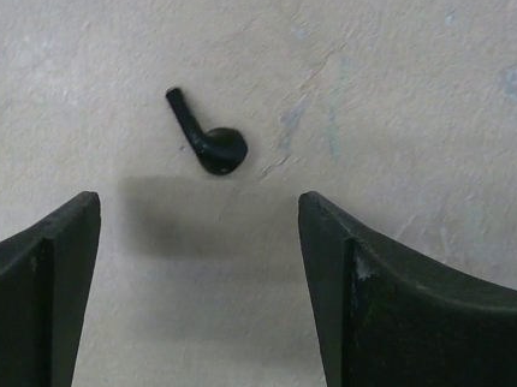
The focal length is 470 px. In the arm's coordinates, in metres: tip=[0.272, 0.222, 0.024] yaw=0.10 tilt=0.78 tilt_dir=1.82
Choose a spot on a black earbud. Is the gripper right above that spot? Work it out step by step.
Black earbud: pixel (220, 149)
Spot straight below the gripper: (204, 194)
Error right in the picture ≈ 0.007 m
Error up in the picture ≈ 0.016 m
Picture right, in the arm's axes = (cos(yaw), sin(yaw)) = (cos(0.10), sin(0.10)) = (0.995, 0.100)
Picture up, in the arm's axes = (-sin(yaw), cos(yaw)) = (-0.100, 0.995)
Move = error right × picture right + error up × picture up = 0.007 × (0.995, 0.100) + 0.016 × (-0.100, 0.995) = (0.005, 0.017) m
Goal = tip + move = (0.272, 0.222) + (0.005, 0.017) = (0.277, 0.239) m
Length of the move = √(0.005² + 0.017²) = 0.018 m
Lined up (within 0.02 m)? 0.018 < 0.02, so yes
